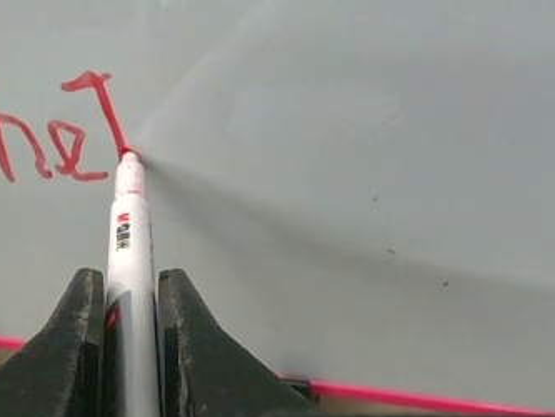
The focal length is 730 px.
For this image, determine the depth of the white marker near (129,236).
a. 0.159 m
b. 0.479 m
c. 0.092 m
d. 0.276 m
a
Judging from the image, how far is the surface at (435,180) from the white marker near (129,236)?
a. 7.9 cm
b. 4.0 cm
a
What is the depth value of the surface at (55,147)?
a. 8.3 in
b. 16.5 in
a
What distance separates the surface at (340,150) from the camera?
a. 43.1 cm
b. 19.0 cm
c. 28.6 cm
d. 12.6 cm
b
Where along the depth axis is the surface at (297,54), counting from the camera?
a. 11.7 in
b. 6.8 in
b
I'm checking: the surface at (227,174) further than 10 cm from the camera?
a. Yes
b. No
a
